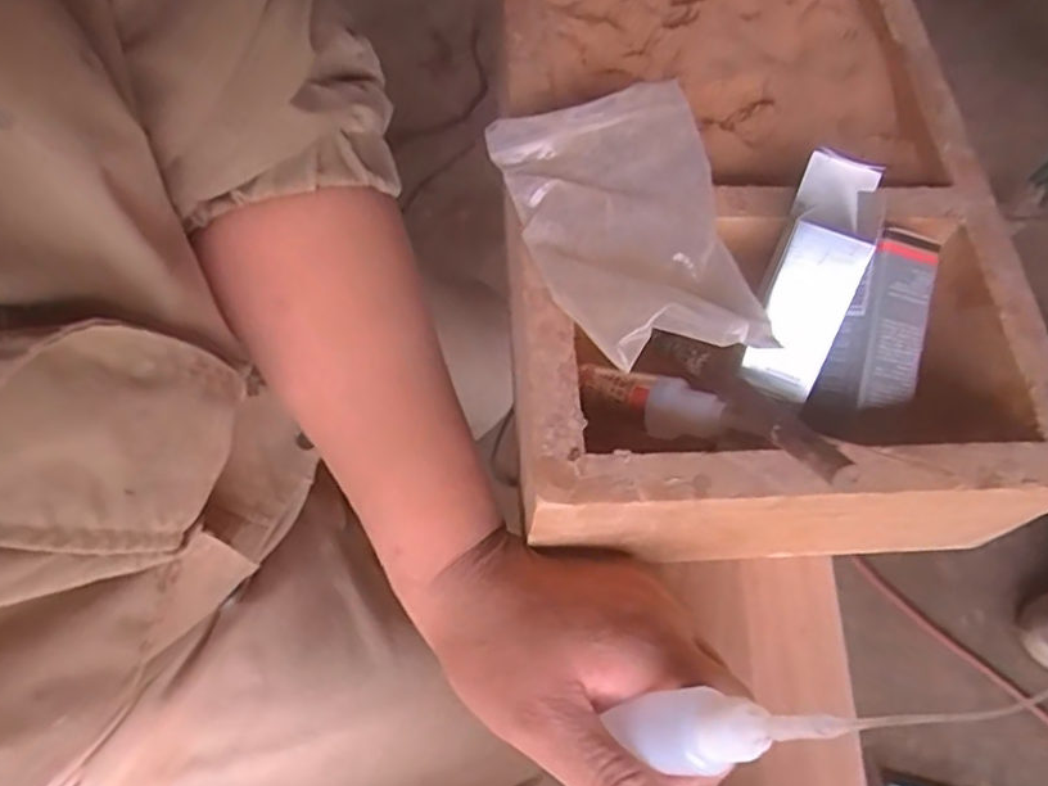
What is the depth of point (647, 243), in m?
0.252
